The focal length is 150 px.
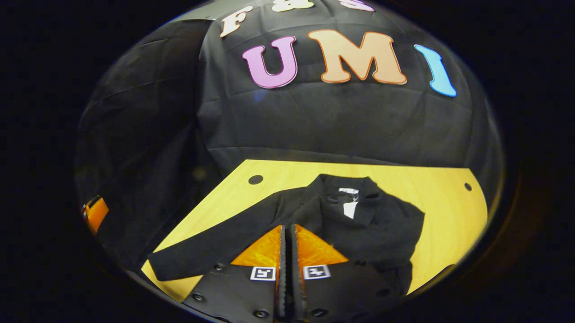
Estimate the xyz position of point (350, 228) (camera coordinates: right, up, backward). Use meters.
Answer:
(0.137, -0.125, -0.269)

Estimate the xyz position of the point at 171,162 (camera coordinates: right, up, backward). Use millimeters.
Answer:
(-661, 85, -676)

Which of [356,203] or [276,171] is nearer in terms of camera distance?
[356,203]

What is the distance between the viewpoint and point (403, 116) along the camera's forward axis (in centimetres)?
39.9

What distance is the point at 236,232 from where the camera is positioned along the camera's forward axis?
0.311 metres

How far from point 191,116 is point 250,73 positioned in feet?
1.621

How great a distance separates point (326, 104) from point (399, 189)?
18.08 inches

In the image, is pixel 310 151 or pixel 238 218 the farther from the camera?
pixel 310 151

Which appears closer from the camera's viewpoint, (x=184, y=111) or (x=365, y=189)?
(x=365, y=189)

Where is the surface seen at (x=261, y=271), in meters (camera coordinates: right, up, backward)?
(-0.013, -0.061, -0.066)

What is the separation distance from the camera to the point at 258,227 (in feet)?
1.049

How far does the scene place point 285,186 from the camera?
0.454 m

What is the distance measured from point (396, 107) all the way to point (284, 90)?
1.604 ft

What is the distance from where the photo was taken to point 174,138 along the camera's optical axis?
676mm

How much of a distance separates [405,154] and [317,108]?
0.452m

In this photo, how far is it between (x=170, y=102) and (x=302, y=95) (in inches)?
29.18

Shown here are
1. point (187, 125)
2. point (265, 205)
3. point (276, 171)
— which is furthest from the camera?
point (187, 125)

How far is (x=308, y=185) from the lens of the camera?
419 millimetres

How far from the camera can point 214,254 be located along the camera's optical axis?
254 millimetres

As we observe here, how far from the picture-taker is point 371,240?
229 millimetres

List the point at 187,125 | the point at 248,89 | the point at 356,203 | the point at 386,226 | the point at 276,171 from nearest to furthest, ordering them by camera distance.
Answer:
the point at 386,226, the point at 356,203, the point at 276,171, the point at 248,89, the point at 187,125

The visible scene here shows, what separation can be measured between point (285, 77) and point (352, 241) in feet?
2.339

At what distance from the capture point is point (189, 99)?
0.688 metres
